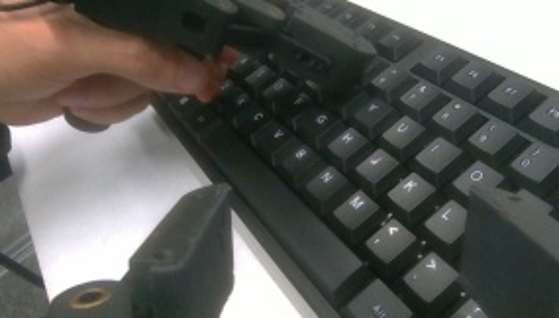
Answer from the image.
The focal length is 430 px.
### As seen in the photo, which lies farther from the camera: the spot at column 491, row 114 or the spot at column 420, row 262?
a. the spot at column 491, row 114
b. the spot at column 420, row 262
a. the spot at column 491, row 114

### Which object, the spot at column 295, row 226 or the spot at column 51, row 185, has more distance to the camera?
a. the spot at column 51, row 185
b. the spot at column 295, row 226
a. the spot at column 51, row 185

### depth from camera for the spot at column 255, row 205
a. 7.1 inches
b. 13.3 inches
a. 7.1 inches

